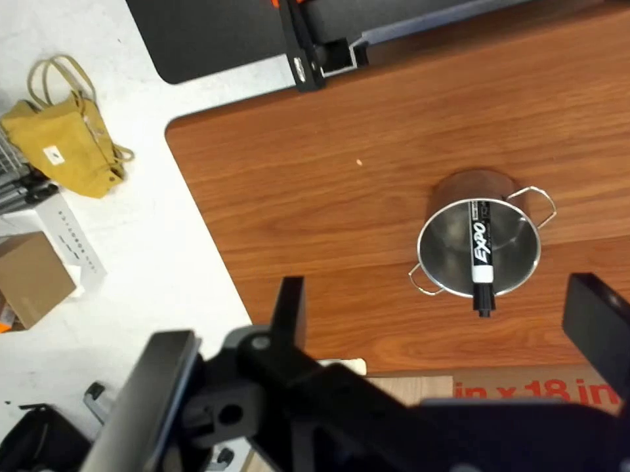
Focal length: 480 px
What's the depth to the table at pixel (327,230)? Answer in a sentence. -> I'd estimate 50.2cm.
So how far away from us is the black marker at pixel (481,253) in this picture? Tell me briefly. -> Looks like 37.8cm.
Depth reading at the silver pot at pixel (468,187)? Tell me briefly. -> Around 38.6cm.
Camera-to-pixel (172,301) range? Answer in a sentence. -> I'd say 228.0cm.
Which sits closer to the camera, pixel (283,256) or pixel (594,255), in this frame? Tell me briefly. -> Going with pixel (594,255).
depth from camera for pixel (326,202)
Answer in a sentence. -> The depth is 48.5cm.
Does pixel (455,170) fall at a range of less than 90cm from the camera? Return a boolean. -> True
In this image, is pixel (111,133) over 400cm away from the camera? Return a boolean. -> False
